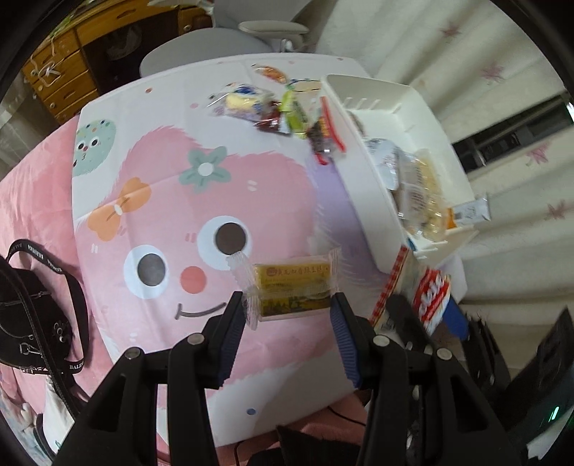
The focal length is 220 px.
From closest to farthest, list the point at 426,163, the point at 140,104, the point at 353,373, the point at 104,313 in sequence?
1. the point at 353,373
2. the point at 104,313
3. the point at 140,104
4. the point at 426,163

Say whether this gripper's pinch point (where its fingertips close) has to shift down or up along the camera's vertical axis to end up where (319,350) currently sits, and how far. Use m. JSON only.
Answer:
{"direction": "down", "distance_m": 0.116}

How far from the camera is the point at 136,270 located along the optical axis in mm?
237

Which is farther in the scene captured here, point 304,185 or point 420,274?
point 304,185

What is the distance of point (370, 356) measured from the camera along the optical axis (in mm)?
70

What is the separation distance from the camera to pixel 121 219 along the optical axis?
24.0cm

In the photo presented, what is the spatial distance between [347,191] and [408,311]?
0.240 meters

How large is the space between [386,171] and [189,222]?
0.928ft

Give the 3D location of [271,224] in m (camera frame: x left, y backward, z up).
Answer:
(0.019, -0.291, 0.024)

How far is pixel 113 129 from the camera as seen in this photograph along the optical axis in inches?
9.80

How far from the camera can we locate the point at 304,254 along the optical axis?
0.967ft

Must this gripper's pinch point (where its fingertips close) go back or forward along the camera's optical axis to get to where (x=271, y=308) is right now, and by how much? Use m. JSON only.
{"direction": "back", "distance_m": 0.019}

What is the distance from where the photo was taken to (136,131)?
260mm

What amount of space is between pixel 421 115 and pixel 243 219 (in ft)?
1.361

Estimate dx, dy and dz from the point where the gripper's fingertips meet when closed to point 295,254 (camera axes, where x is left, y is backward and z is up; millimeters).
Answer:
(-13, -161, 19)

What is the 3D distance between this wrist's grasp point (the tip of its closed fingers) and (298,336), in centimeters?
17.2

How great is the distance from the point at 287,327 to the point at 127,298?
0.217 metres

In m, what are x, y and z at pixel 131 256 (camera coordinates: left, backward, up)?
(0.202, -0.238, -0.018)

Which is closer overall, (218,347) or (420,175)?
(218,347)

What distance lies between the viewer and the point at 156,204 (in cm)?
25.6

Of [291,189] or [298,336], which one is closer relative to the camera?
[298,336]

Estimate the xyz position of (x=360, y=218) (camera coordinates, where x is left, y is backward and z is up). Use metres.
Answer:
(-0.111, -0.314, 0.037)

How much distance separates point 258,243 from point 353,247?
0.139 metres

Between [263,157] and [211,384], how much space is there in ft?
0.975

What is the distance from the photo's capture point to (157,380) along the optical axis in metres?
0.060

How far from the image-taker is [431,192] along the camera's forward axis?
34.1 centimetres

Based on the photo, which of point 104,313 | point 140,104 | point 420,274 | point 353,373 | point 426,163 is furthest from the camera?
point 426,163
